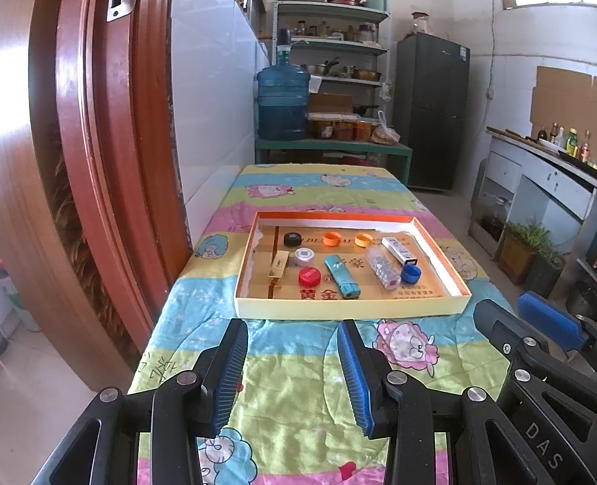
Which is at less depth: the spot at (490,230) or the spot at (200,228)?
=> The spot at (200,228)
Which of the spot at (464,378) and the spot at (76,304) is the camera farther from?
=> The spot at (76,304)
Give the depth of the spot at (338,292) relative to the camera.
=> About 0.35 meters
